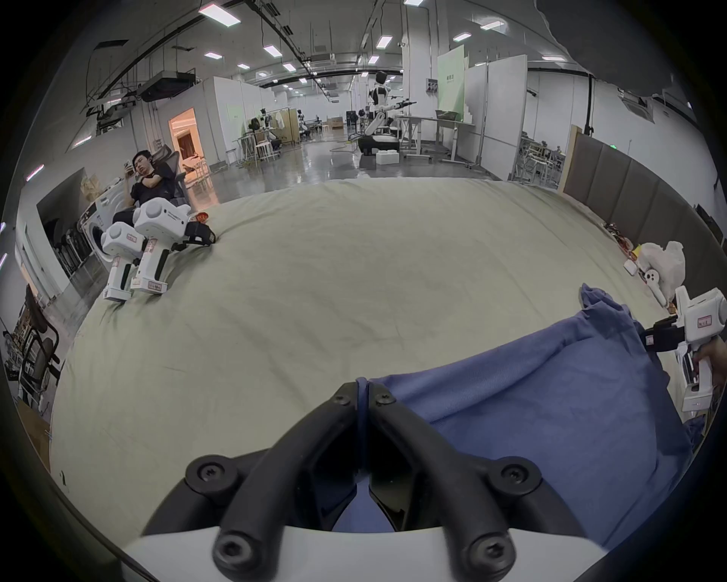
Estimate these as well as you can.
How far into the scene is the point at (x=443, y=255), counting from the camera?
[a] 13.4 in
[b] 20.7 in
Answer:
a
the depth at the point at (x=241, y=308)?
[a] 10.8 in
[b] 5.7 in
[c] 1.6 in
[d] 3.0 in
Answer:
a
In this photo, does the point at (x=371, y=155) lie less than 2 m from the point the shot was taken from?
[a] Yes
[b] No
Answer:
b
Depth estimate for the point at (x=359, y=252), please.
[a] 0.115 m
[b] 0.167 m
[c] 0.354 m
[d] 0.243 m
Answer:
c
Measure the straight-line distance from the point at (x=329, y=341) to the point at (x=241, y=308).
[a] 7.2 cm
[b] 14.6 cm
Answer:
b
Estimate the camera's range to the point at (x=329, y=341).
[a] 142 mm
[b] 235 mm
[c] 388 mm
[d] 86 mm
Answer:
b
